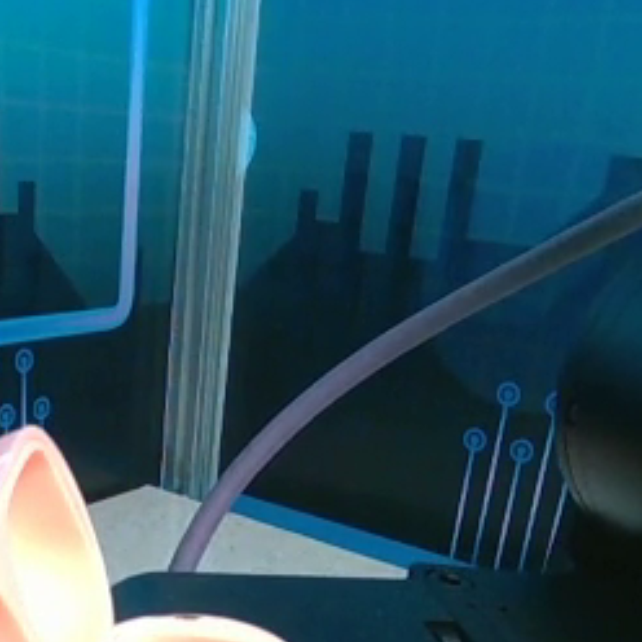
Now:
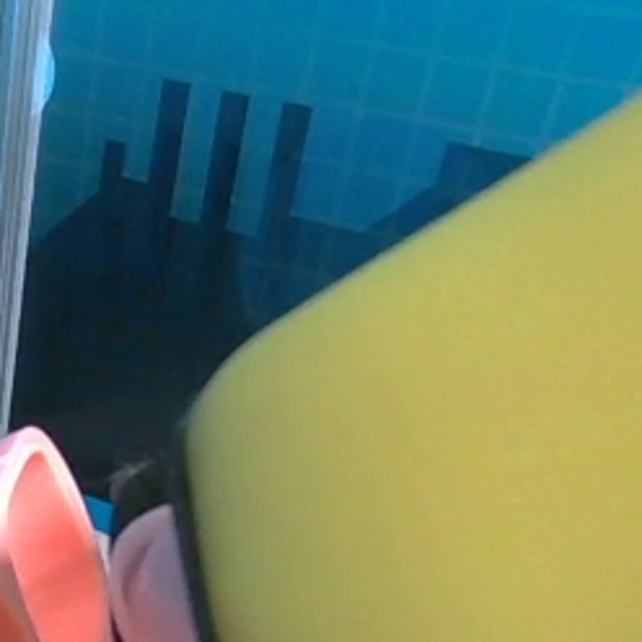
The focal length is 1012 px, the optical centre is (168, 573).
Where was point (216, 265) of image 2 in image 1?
[401, 289]
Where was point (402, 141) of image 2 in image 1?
[568, 160]
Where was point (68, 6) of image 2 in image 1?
[267, 80]
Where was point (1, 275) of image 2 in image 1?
[212, 314]
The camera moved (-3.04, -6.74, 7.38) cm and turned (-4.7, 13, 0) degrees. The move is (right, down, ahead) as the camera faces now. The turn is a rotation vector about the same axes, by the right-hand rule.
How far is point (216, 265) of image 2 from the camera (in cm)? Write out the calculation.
Same point in image 1: (401, 289)
Lens distortion: small
With the camera's turn undone = (401, 289) rotated by (4.7, -13, 0) degrees = (170, 206)
Disparity in y = 206 - 265 = -59 px
Pixels from centre = 206 - 573 = -367 px
Depth = (focal length × move down - pixels from centre × move ahead) / disparity = (1012 × (-6.74) - (-367) × 7.38) / (-59) = (-6820.88 - (-2708.46)) / (-59) = -4112.42 / (-59) = 69.7 cm
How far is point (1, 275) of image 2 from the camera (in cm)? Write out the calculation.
Same point in image 1: (212, 314)
Lens distortion: small
With the camera's turn undone = (212, 314) rotated by (4.7, -13, 0) degrees = (-22, 218)
Disparity in y = 218 - 275 = -57 px
Pixels from centre = 218 - 573 = -355 px
Depth = (focal length × move down - pixels from centre × move ahead) / disparity = (1012 × (-6.74) - (-355) × 7.38) / (-57) = (-6820.88 - (-2619.9)) / (-57) = -4200.98 / (-57) = 73.7 cm
